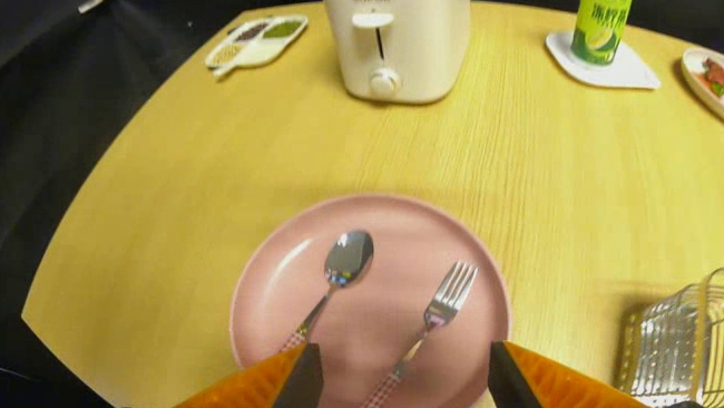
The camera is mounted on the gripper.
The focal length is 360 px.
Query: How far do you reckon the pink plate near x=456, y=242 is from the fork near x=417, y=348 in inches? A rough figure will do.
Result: 4 inches
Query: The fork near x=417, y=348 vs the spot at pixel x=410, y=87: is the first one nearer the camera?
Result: yes
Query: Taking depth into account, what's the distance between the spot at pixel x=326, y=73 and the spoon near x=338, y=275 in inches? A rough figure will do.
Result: 13 inches
